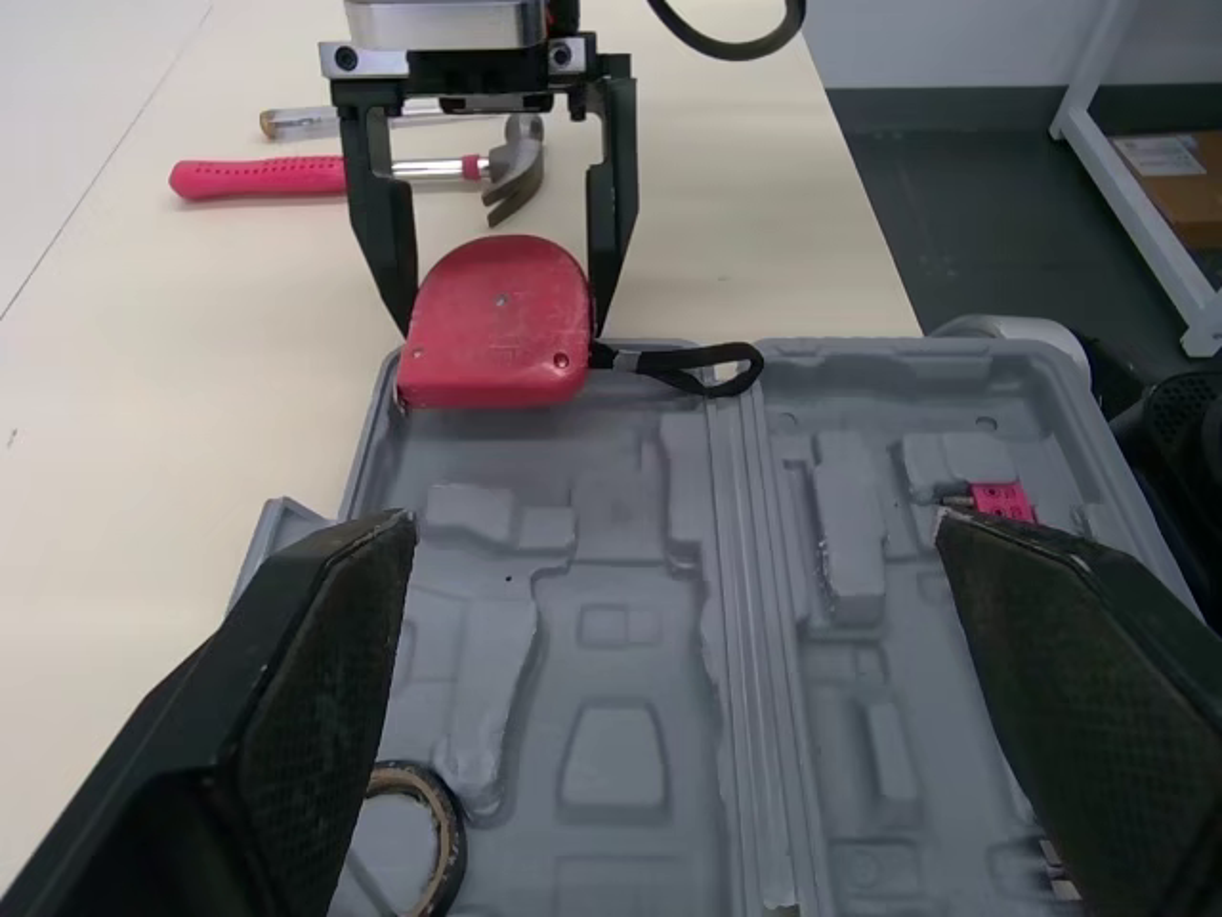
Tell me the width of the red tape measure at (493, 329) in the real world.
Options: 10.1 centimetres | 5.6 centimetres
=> 5.6 centimetres
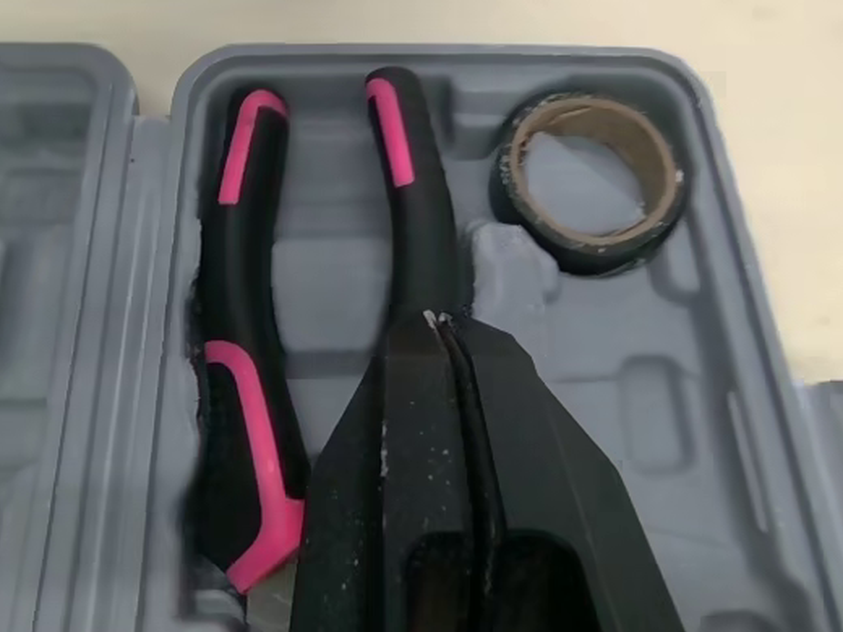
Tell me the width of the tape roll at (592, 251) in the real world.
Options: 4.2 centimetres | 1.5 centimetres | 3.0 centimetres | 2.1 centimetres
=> 4.2 centimetres
